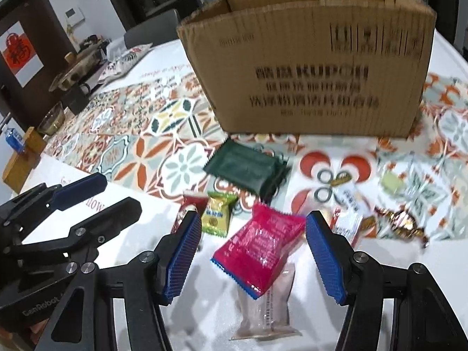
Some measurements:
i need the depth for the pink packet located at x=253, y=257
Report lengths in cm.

15.4 cm.

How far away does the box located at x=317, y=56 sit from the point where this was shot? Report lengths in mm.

161 mm.

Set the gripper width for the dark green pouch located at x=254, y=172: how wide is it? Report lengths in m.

0.045 m.

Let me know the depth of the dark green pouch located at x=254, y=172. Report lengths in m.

0.223 m.

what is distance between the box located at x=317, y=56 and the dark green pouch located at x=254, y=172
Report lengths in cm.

12.8 cm.

